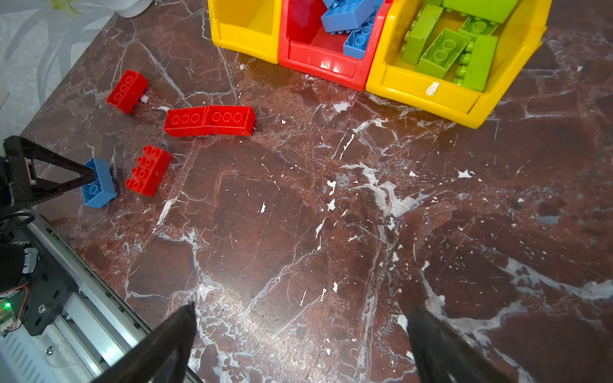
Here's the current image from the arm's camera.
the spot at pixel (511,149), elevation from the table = 0mm
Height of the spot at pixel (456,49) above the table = 20mm
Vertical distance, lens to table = 245mm
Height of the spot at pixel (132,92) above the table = 17mm
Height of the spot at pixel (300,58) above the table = 37mm
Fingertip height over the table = 143mm
